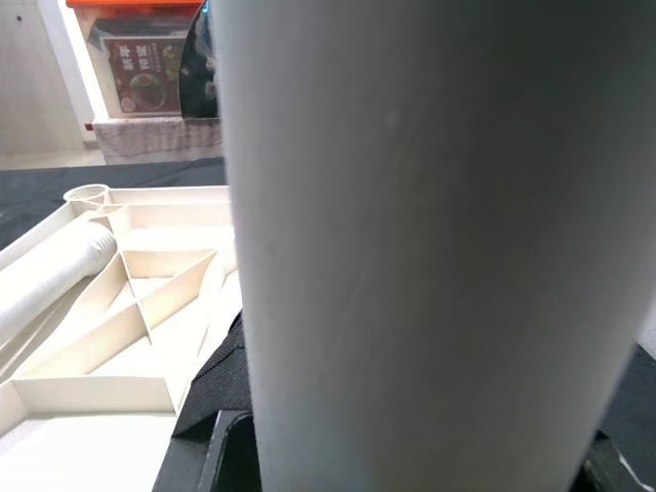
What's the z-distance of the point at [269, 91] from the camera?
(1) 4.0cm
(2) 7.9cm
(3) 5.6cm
1
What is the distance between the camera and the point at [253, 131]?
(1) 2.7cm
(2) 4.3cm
2
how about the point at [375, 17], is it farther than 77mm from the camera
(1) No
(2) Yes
1
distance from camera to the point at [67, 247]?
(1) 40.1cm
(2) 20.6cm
1
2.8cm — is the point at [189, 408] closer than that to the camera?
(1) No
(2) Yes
1
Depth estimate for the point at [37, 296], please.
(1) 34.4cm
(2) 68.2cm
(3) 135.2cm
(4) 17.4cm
1
